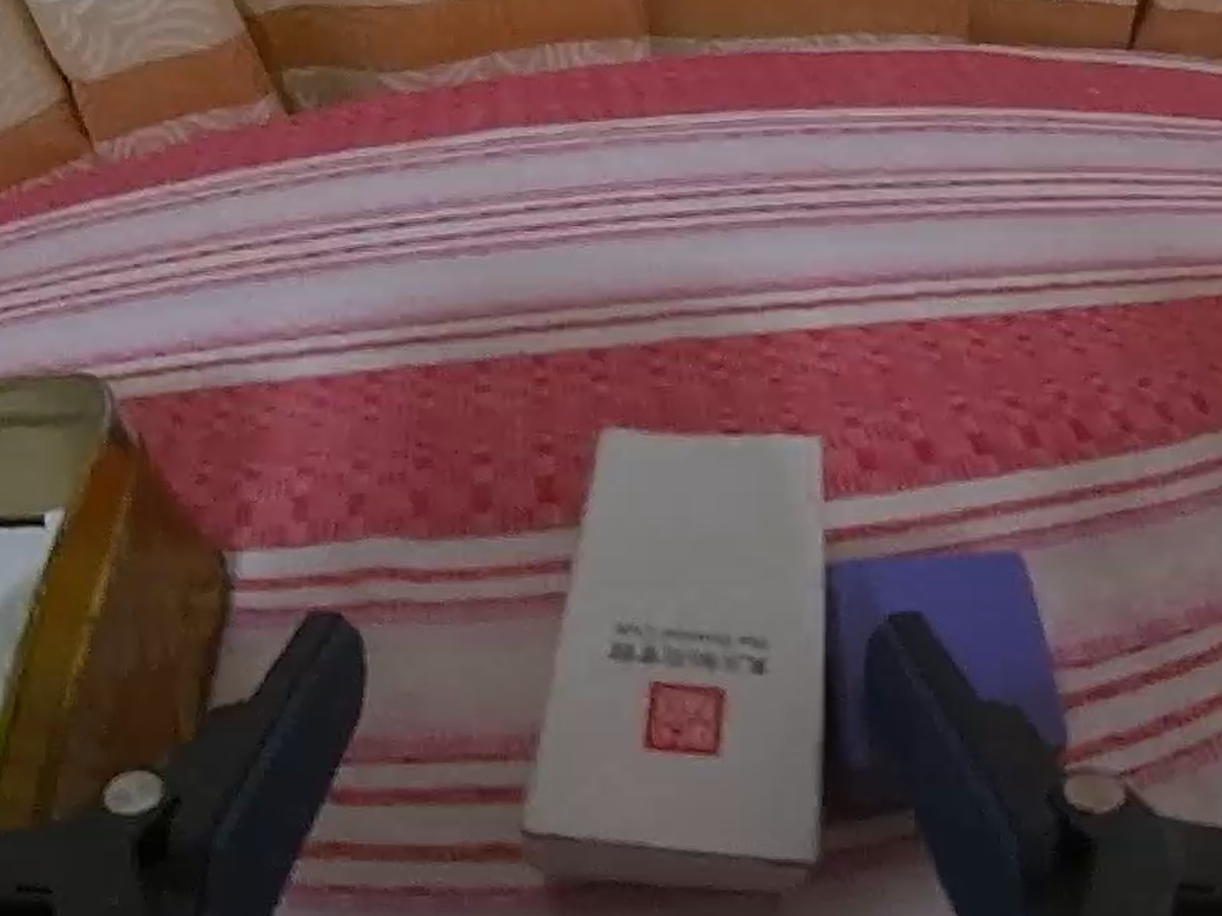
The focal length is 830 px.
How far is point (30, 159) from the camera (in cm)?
29.1
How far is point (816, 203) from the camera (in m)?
0.24
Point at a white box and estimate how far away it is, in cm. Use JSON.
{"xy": [682, 728], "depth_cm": 10.9}
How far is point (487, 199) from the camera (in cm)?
25.2
